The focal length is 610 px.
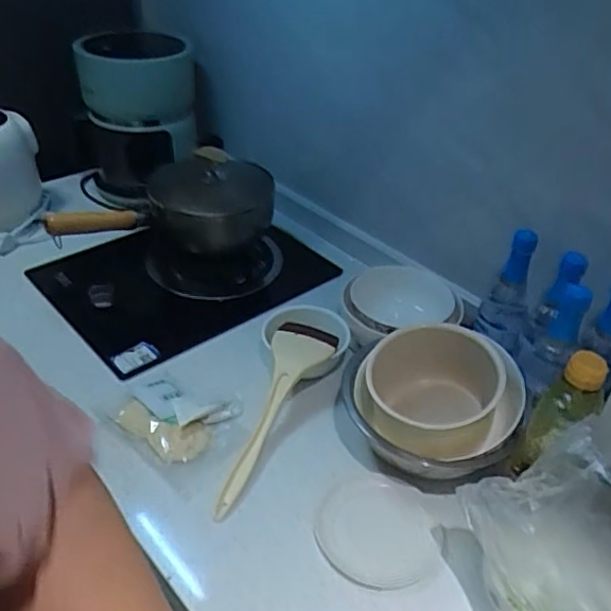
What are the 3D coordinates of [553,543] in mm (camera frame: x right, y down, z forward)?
(206, 198, 509)

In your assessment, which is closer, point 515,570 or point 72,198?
point 515,570

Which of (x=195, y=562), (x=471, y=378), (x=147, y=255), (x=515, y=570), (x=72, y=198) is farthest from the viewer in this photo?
(x=72, y=198)

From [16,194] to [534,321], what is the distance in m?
0.93

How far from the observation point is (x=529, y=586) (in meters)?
0.52

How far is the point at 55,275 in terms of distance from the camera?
106.0 cm

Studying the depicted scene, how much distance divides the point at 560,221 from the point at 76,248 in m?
0.88

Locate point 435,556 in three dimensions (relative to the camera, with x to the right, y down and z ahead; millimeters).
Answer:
(141, 272, 663)

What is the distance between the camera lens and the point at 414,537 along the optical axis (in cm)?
67.6

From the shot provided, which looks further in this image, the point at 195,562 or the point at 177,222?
the point at 177,222

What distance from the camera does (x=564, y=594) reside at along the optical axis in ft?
1.67

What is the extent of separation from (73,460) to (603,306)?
2.110ft

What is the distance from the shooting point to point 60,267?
42.20 inches

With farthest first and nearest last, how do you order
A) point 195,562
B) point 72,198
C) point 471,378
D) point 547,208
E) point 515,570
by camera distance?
point 72,198
point 547,208
point 471,378
point 195,562
point 515,570

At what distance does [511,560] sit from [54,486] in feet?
1.26

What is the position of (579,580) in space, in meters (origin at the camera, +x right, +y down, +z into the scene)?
(0.222, 0.223, 0.496)

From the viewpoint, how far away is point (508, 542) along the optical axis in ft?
1.74

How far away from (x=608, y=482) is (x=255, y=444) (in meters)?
0.41

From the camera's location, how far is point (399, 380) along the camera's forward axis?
0.83 metres

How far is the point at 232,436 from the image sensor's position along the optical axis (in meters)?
0.78

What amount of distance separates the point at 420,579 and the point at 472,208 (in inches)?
30.52

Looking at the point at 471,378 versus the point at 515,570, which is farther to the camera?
the point at 471,378

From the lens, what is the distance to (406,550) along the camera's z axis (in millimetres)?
666
